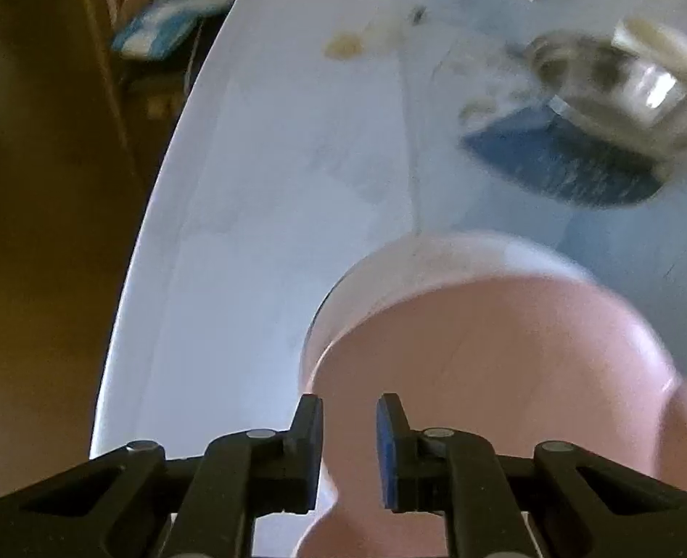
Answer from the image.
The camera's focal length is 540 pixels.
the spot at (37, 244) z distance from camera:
50.3 inches
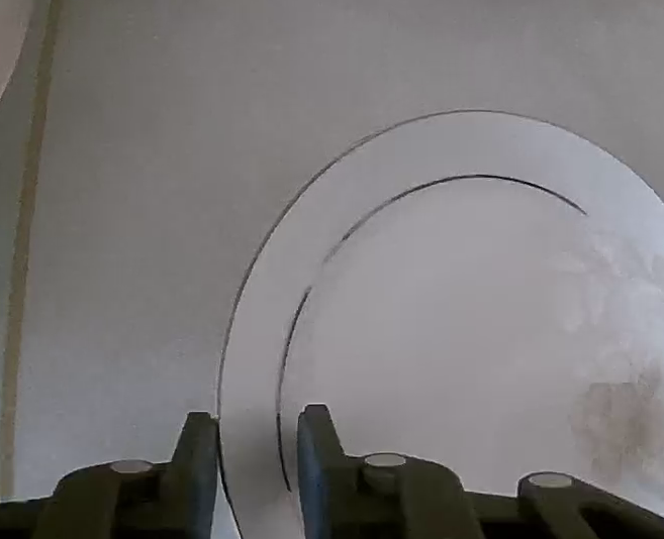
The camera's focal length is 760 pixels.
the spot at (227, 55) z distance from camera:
8.9 inches
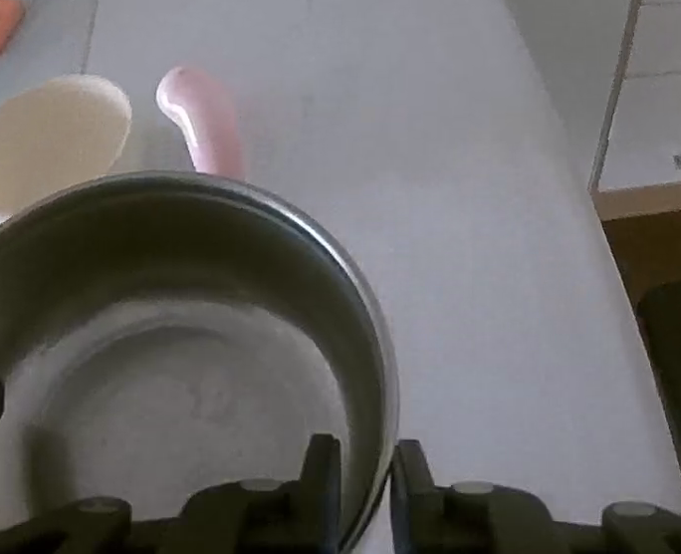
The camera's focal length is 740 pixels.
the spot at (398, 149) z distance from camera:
17.5 inches
